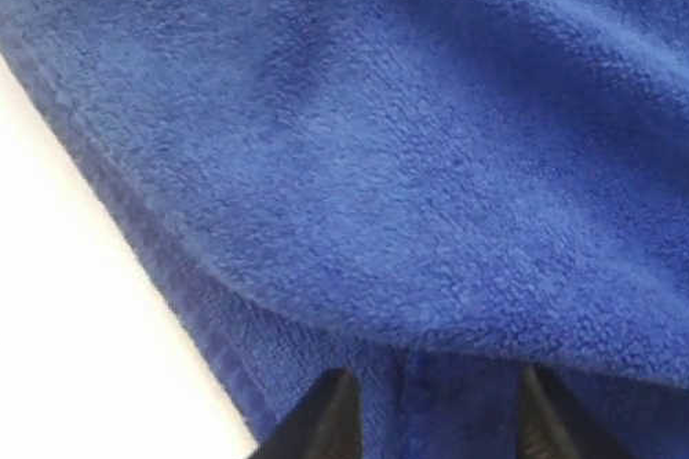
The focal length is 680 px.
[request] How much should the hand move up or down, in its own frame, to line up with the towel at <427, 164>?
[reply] 43 mm up
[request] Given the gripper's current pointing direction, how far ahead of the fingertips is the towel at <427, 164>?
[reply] Roughly 11 mm
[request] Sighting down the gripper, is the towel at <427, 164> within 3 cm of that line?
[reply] Nope
